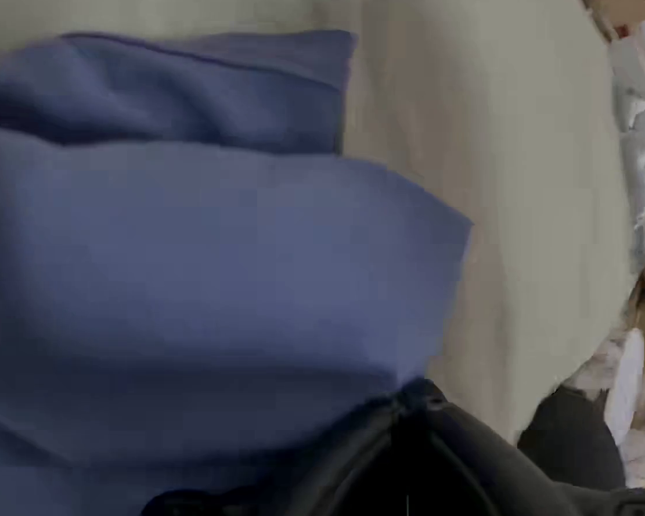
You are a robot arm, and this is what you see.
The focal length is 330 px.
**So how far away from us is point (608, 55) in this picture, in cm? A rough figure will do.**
35

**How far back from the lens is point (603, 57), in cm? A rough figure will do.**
32

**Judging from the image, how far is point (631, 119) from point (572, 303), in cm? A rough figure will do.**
38

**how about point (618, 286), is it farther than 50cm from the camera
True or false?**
False.

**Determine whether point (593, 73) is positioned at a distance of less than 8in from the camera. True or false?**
False.

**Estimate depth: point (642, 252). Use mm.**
346

